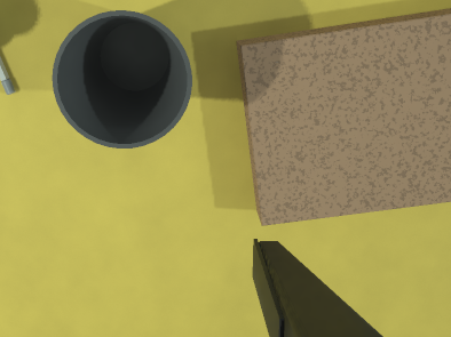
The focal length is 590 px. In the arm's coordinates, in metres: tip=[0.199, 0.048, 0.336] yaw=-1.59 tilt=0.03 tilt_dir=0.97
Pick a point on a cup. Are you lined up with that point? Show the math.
Cup: pixel (121, 79)
Going straight down, the gripper lands at: (131, 66)
Gap right in the picture ≈ -0.008 m
Gap up in the picture ≈ -0.010 m
Picture right, in the arm's axes = (cos(yaw), sin(yaw)) = (cos(-1.59), sin(-1.59)) = (-0.019, -1.000)
Picture up, in the arm's axes = (-sin(yaw), cos(yaw)) = (1.000, -0.019)
Move = gap right · picture right + gap up · picture up = -0.008 · (-0.019, -1.000) + (-0.010) · (1.000, -0.019) = (-0.010, 0.008) m
Goal = tip + move = (0.199, 0.048) + (-0.010, 0.008) = (0.189, 0.056) m
Length of the move = √((-0.010)² + 0.008²) = 0.013 m
Lined up (within 0.02 m)? 0.013 < 0.02, so yes
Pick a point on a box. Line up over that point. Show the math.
Box: pixel (384, 113)
Going straight down, the gripper lands at: (131, 66)
Gap right in the picture ≈ 0.185 m
Gap up in the picture ≈ -0.034 m
Picture right, in the arm's axes = (cos(yaw), sin(yaw)) = (cos(-1.59), sin(-1.59)) = (-0.019, -1.000)
Picture up, in the arm's axes = (-sin(yaw), cos(yaw)) = (1.000, -0.019)
Move = gap right · picture right + gap up · picture up = 0.185 · (-0.019, -1.000) + (-0.034) · (1.000, -0.019) = (-0.038, -0.184) m
Goal = tip + move = (0.199, 0.048) + (-0.038, -0.184) = (0.161, -0.136) m
Length of the move = √((-0.038)² + (-0.184)²) = 0.188 m
Lined up already (within 0.02 m)? 0.188 ≥ 0.02, so no
